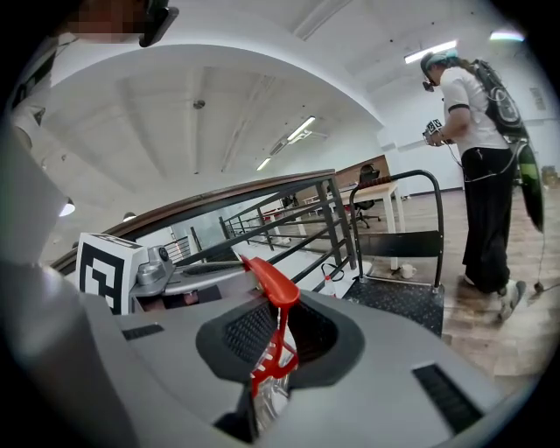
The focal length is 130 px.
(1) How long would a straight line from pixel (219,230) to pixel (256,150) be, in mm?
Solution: approx. 4216mm
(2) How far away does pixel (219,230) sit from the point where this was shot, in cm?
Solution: approx. 635cm
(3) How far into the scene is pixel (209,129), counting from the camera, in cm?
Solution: approx. 300cm
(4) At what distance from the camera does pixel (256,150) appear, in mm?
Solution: approx. 4872mm
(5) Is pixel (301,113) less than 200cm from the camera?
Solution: no
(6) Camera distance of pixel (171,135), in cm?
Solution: approx. 253cm
